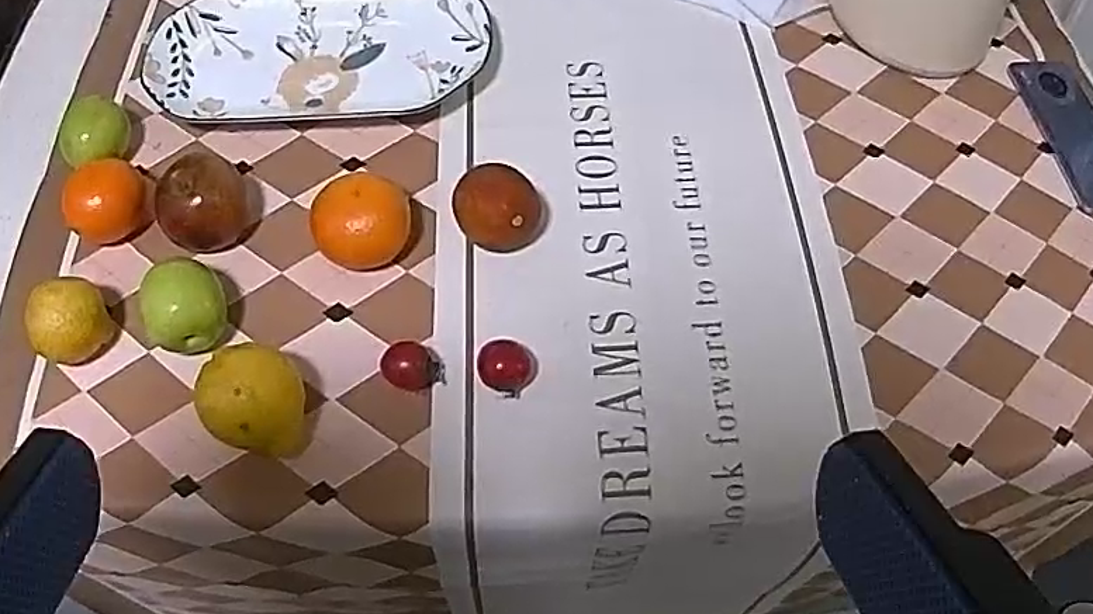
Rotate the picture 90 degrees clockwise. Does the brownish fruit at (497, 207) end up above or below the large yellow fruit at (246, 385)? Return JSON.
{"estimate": "below"}
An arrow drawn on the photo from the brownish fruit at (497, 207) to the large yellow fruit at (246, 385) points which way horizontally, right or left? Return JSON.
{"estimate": "left"}
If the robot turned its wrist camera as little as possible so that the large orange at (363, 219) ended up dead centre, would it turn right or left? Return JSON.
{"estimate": "left"}
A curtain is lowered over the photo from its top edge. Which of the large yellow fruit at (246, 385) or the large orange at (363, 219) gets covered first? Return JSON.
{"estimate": "the large orange"}
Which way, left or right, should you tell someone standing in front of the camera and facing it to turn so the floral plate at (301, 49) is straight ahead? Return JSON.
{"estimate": "right"}
